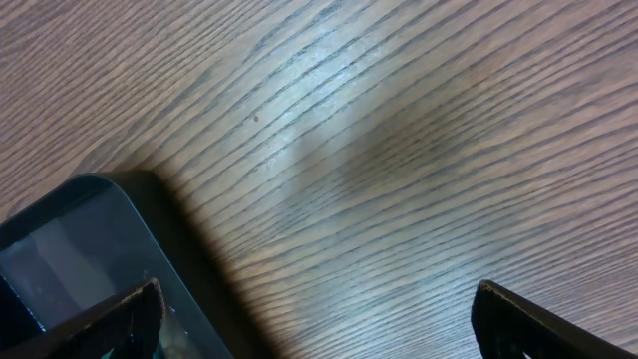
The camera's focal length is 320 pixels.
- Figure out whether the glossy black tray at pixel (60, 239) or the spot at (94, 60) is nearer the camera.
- The spot at (94, 60).
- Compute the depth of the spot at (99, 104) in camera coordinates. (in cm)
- About 22.0 cm.
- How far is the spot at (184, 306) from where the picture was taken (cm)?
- About 25.0 cm.
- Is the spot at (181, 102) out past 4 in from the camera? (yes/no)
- Yes.
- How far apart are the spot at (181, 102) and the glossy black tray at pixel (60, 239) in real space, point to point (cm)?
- About 15.2 cm.
